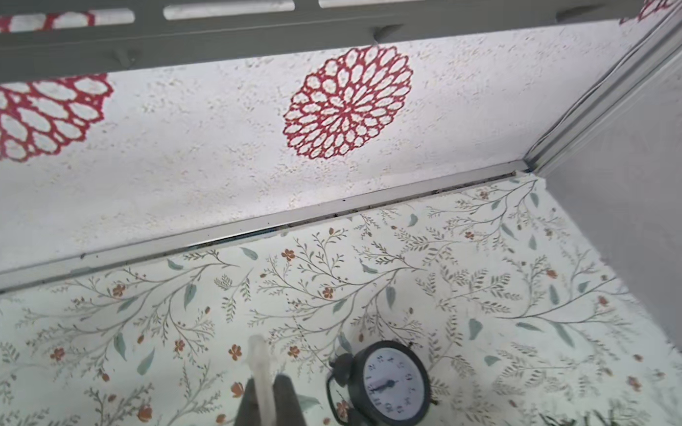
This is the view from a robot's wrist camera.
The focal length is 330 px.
Is the camera more than 16 cm away from the small black alarm clock located at column 383, row 387? yes
Do you think the point at column 255, row 287 or the point at column 161, row 388 is closer to the camera? Use a full sentence. The point at column 255, row 287 and the point at column 161, row 388 differ in depth, and the closer of them is the point at column 161, row 388.
Let me know the depth of the point at column 464, row 41. [cm] Use a full sentence. Relative to the camera, the point at column 464, row 41 sits at a depth of 37.3 cm.
